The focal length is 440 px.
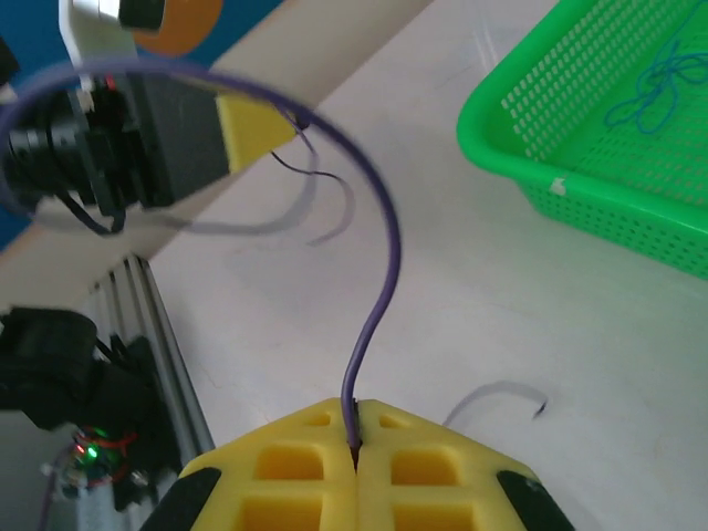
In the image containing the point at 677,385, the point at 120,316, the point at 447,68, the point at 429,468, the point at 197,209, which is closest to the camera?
the point at 429,468

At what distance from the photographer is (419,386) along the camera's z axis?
1.043 feet

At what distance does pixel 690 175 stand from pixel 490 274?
6.02 inches

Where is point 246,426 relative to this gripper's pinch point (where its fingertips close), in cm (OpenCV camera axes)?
(-9.3, 10.6, 28.1)

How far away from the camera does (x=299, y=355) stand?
0.39 m

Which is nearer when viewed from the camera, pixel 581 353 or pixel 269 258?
pixel 581 353

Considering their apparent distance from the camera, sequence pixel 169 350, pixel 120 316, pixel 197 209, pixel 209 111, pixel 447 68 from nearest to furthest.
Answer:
1. pixel 209 111
2. pixel 169 350
3. pixel 447 68
4. pixel 120 316
5. pixel 197 209

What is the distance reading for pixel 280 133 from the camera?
213mm

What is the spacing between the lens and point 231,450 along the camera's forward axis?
6.9cm

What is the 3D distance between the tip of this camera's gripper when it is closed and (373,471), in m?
0.03

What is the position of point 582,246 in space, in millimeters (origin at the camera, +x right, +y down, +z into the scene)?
(170, -14, 318)

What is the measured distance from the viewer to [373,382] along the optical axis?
0.34m

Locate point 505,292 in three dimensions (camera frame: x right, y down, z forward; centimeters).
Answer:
(11.5, 2.0, 32.7)

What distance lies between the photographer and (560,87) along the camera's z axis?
34.5 cm

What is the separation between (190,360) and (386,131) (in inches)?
13.77

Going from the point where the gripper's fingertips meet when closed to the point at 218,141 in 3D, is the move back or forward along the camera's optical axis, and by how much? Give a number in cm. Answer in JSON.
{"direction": "forward", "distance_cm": 10.7}

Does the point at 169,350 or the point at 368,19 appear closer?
the point at 169,350

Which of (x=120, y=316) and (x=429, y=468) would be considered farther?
(x=120, y=316)

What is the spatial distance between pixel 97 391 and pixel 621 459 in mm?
406

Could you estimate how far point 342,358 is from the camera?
367mm

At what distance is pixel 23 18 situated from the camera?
492 millimetres

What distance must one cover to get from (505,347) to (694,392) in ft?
0.35

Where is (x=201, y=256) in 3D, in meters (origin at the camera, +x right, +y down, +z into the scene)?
(-0.201, -0.013, 0.583)

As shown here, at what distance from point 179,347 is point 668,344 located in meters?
0.45

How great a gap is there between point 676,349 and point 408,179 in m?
0.28

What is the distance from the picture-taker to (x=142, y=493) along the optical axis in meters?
0.38

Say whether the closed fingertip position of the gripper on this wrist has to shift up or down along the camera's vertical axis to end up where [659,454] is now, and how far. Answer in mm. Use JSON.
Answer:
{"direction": "down", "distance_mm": 66}
